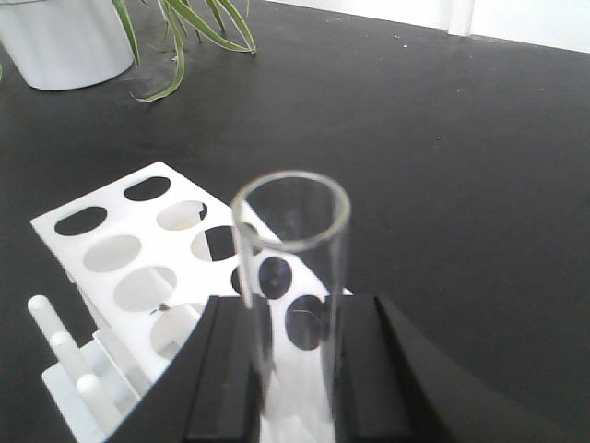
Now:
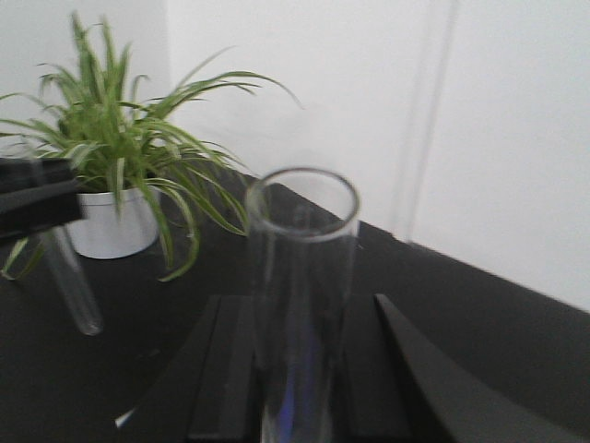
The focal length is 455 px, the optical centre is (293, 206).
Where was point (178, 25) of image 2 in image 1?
out of view
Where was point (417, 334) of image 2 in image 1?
on the gripper
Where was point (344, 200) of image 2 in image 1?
moved
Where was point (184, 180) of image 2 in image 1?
out of view
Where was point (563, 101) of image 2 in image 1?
out of view
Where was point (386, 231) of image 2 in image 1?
[437, 28]
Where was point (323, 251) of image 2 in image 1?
moved
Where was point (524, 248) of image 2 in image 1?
out of view
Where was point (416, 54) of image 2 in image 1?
out of view
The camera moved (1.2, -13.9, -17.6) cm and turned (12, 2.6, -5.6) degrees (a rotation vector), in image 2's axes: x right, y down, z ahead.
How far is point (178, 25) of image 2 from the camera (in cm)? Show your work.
In image 1: out of view, so can't triangulate
Depth by eye ≈ 110.8 cm
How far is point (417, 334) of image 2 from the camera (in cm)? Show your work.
In image 1: it moves with the camera, so can't triangulate
Depth by eye ≈ 9.3 cm
